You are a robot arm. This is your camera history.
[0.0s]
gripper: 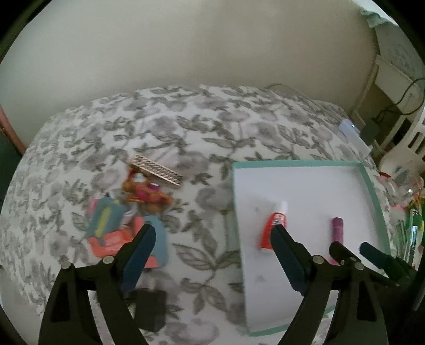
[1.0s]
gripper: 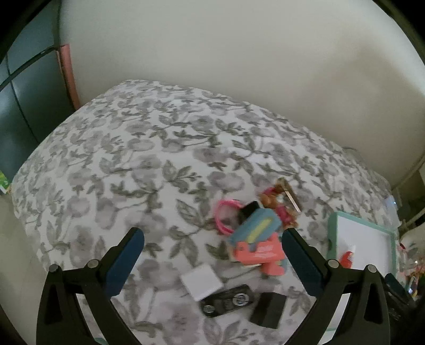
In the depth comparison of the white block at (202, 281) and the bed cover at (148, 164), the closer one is the white block.
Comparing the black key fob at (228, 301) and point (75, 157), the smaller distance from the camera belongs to the black key fob at (228, 301).
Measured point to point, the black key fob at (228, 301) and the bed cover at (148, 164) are 27.4 centimeters apart.
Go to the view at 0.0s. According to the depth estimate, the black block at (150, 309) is 12.6 centimeters from the camera.
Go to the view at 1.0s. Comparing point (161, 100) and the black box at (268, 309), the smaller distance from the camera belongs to the black box at (268, 309).
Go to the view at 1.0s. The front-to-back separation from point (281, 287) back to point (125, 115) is 20.8 centimeters.
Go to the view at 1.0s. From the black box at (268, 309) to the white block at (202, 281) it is 9.4 centimeters.
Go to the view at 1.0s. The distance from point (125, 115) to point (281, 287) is 54.9 centimeters.
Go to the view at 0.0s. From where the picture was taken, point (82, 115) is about 38.9 centimeters away.
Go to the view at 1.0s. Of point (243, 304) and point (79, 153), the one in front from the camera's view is point (243, 304).
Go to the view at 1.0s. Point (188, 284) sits 17.4 centimeters from the camera.
